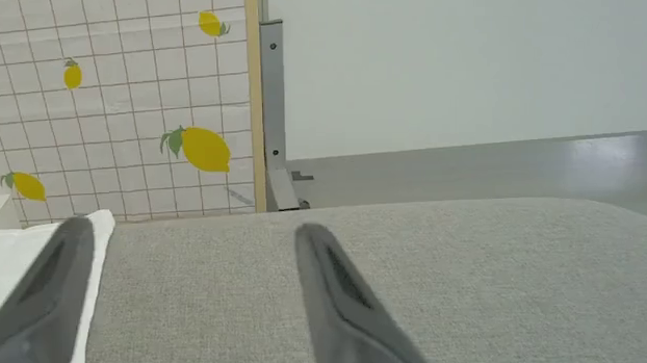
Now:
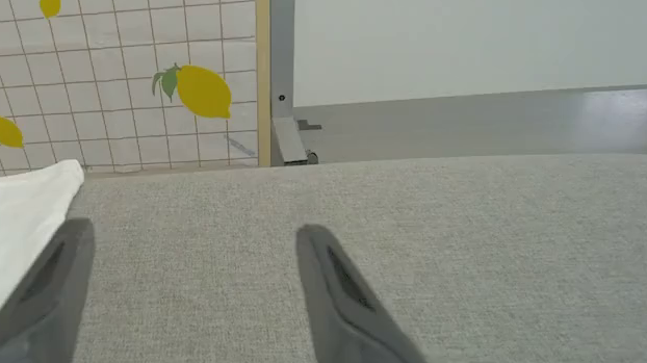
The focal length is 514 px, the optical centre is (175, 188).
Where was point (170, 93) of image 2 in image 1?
[176, 150]
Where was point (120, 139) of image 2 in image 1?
[132, 192]
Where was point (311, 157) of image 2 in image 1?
[303, 204]
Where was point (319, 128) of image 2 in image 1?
[311, 179]
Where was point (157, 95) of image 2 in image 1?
[165, 152]
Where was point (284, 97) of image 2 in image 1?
[277, 151]
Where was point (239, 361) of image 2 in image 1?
[235, 343]
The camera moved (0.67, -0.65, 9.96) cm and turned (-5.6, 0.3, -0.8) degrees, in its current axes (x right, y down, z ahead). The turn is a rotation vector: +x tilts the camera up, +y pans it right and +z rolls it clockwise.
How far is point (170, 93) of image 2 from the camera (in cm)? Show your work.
In image 1: (176, 150)
Lens distortion: small
With the camera's turn undone = (176, 150) rotated by (5.6, -0.3, 0.8) degrees = (174, 99)
Disparity in y = 99 − 93 = 6 px, too small to triangulate
Depth ≈ 78.9 cm
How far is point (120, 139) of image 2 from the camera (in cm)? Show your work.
In image 1: (132, 192)
Lens distortion: small
With the camera's turn undone = (132, 192) rotated by (5.6, -0.3, 0.8) degrees = (129, 141)
Disparity in x = 129 − 120 = 9 px, too small to triangulate
Depth ≈ 84.4 cm
